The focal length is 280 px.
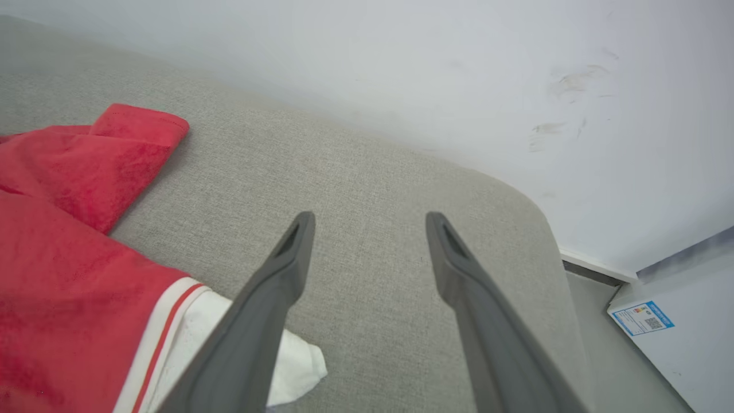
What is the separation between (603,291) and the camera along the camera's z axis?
862 mm

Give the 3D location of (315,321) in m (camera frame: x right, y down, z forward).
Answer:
(-0.041, 0.096, 0.229)

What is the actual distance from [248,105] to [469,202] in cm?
32.7

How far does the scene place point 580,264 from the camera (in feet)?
2.55

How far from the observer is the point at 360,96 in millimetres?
558

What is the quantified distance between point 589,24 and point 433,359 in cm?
50.5

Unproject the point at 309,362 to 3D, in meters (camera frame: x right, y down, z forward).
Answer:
(-0.038, 0.107, 0.186)

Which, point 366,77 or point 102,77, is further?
point 366,77

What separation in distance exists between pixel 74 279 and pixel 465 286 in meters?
0.23

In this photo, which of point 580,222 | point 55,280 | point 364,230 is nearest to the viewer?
point 55,280

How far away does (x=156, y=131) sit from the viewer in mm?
269

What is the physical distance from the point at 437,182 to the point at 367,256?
0.534 feet

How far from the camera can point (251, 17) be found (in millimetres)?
493

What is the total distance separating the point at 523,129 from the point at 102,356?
2.105 ft

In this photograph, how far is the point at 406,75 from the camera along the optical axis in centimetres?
51.0

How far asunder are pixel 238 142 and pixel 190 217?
11.1cm

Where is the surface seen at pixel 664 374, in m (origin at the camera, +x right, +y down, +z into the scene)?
(0.815, 0.464, 0.703)

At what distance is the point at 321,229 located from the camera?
0.28 metres

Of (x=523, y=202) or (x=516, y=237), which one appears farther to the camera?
(x=523, y=202)

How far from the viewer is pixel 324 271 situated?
0.26 meters

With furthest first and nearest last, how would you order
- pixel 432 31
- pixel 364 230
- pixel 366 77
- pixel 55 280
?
pixel 366 77 > pixel 432 31 > pixel 364 230 > pixel 55 280

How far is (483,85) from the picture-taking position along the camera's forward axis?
0.49 meters

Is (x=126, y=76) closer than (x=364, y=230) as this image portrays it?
No
